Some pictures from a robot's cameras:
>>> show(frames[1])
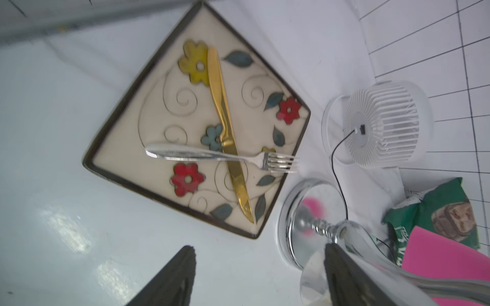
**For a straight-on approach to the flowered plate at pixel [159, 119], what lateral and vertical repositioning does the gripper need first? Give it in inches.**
4.0 left, 1.2 up

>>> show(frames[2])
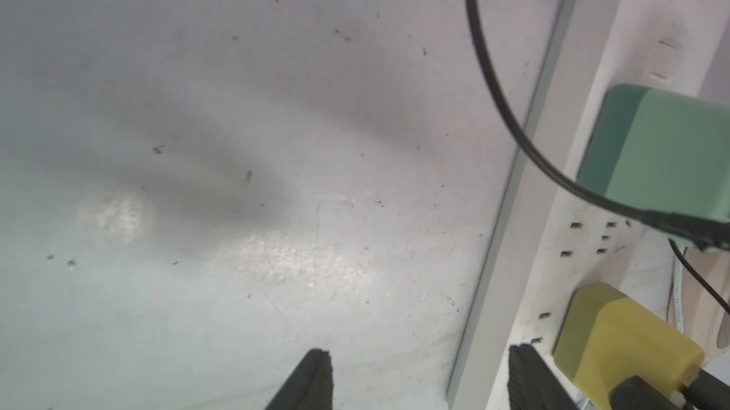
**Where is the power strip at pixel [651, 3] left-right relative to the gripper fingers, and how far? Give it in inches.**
3.7 right

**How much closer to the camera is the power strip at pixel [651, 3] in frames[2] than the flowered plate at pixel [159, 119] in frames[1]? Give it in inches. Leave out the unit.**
2.5

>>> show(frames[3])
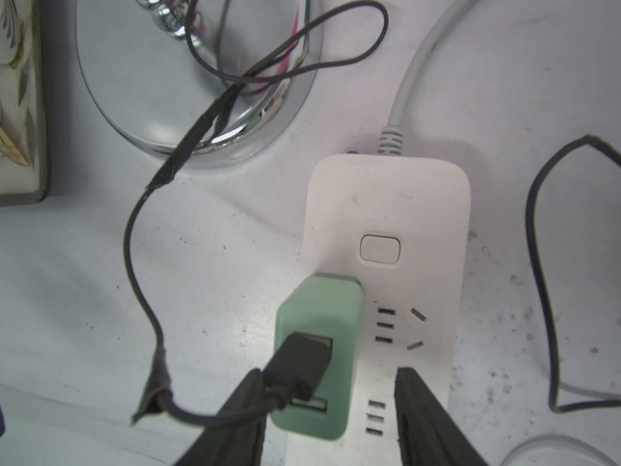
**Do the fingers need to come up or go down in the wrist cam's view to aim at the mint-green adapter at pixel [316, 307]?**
up

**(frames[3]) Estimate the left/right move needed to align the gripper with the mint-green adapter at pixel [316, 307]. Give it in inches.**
0.3 left

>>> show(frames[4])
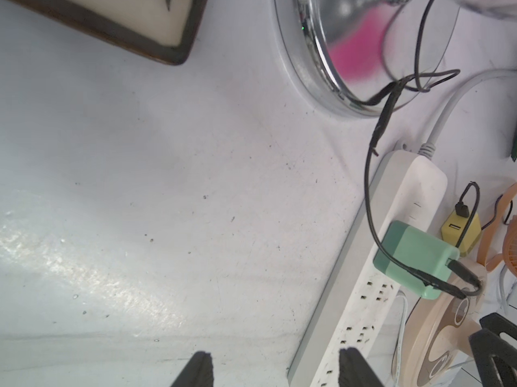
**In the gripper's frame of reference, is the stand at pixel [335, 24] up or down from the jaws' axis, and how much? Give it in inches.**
4.0 up

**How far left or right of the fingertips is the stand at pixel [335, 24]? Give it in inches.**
1.6 right

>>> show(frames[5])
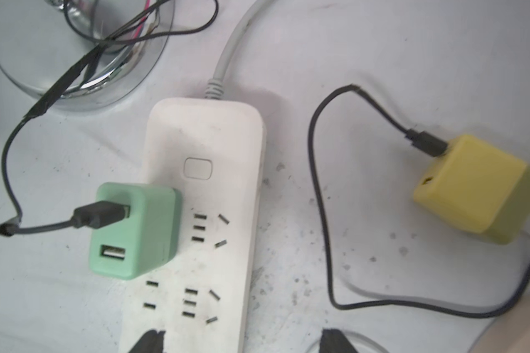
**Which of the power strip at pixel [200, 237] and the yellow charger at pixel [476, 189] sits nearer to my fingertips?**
power strip

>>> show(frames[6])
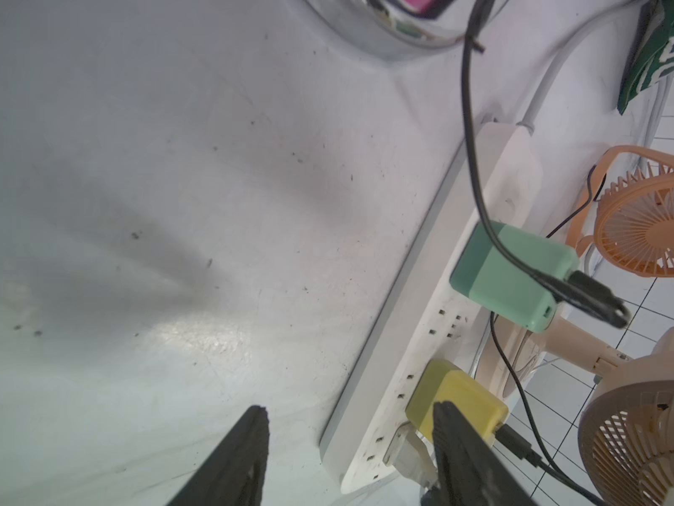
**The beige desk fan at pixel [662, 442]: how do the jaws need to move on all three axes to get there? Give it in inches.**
11.7 right, 6.7 down, 3.6 forward

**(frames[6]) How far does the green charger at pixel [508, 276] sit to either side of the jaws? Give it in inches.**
3.8 right

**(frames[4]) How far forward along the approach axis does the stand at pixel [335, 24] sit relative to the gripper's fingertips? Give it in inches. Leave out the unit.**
4.3

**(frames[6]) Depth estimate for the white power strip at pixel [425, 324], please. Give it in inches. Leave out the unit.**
6.8

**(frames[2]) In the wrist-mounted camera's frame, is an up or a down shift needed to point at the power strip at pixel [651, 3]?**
up

